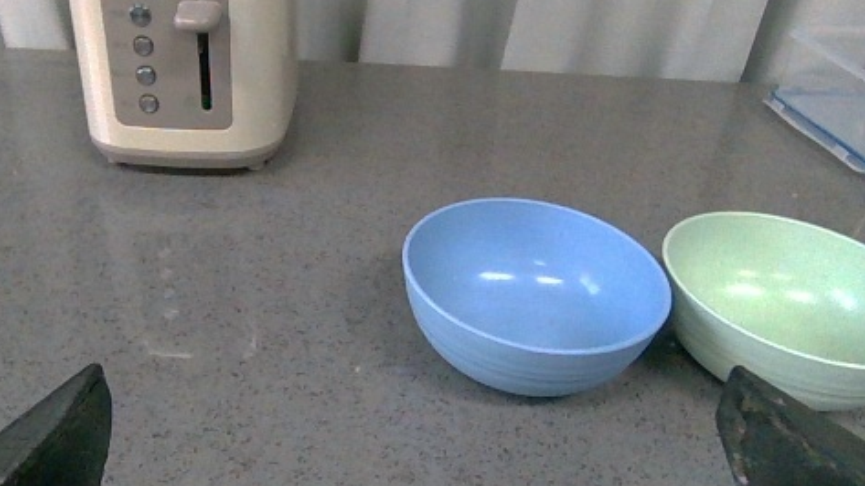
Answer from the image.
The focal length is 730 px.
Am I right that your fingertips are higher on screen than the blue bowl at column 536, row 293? no
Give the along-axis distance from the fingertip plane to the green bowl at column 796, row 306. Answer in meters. 0.260
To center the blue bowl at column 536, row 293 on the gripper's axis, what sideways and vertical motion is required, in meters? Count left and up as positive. -0.103, -0.164
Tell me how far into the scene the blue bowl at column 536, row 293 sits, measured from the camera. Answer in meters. 0.414
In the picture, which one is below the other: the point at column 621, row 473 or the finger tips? the point at column 621, row 473
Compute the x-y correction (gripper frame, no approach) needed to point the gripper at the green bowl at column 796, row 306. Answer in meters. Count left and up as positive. -0.252, -0.170
